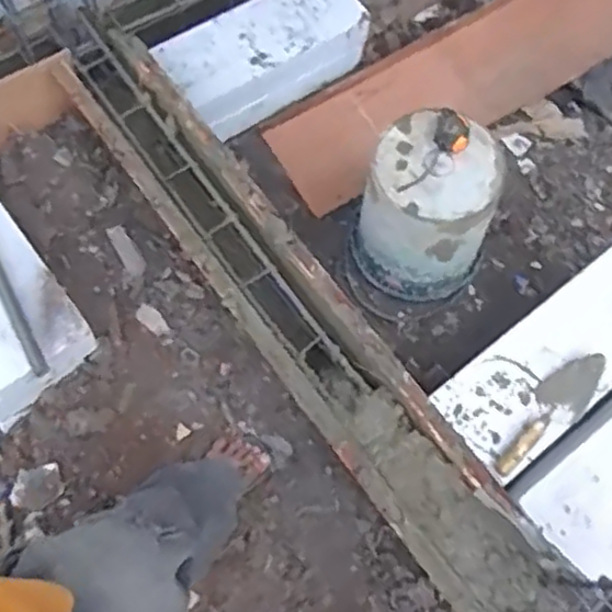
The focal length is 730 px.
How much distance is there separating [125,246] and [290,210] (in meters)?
0.42

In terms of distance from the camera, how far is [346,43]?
163.1cm

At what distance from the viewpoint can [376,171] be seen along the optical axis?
1334 millimetres

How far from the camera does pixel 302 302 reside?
4.530ft

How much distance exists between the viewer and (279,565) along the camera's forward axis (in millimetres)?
1337

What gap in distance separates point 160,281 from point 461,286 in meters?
0.64

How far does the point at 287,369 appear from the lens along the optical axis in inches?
52.18

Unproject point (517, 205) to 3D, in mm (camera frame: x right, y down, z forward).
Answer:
(485, -236, 1673)

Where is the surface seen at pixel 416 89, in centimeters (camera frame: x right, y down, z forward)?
(25.6, -51.0, 166.7)

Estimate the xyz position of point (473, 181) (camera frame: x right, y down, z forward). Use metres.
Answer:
(0.300, -0.228, 1.300)

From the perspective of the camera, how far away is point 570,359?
4.238 feet

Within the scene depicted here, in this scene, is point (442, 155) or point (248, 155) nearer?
point (442, 155)

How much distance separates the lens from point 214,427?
1.39 metres

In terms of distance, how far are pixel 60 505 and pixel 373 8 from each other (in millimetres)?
1381

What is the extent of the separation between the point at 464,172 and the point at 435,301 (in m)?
0.36

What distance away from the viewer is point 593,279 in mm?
1350

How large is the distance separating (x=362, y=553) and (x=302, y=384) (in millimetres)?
314

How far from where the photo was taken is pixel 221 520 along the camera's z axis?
46.21 inches

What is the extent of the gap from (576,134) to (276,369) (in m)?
0.99

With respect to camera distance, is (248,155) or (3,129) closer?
(3,129)
